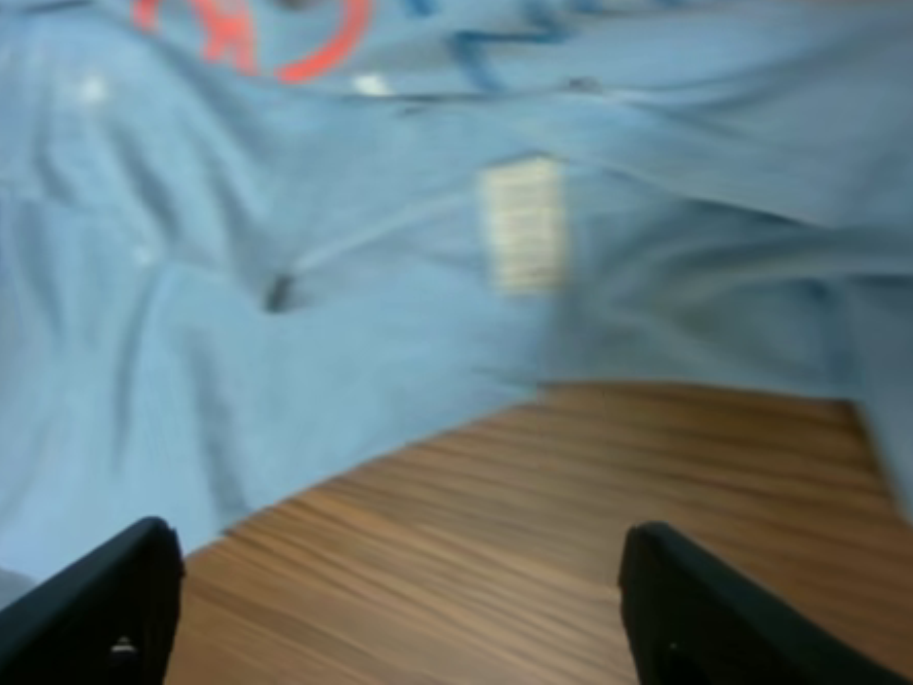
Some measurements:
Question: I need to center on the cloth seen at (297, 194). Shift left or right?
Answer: Left, that's it.

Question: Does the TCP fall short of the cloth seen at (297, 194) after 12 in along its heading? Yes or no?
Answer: No.

